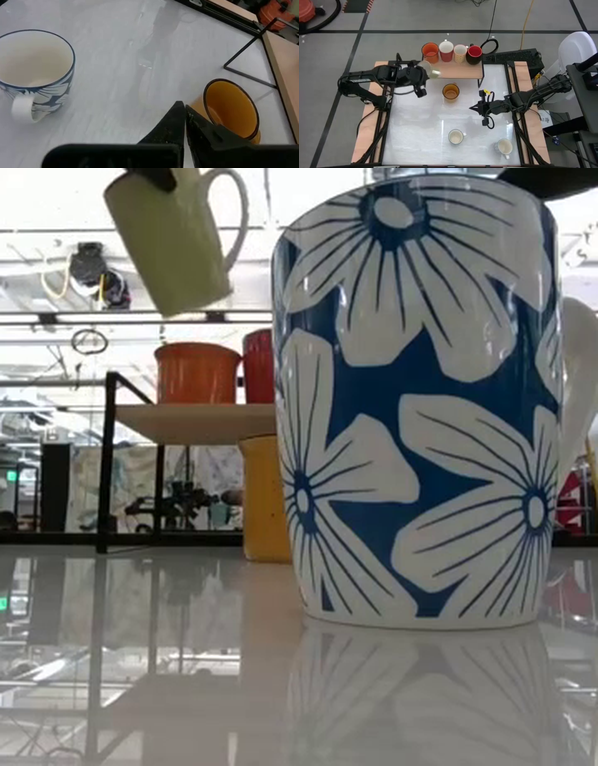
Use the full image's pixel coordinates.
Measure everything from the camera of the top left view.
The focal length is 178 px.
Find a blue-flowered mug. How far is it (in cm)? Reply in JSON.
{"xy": [29, 67], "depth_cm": 24.7}
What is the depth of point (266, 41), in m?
0.37
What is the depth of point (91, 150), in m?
0.04
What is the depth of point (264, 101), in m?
0.49
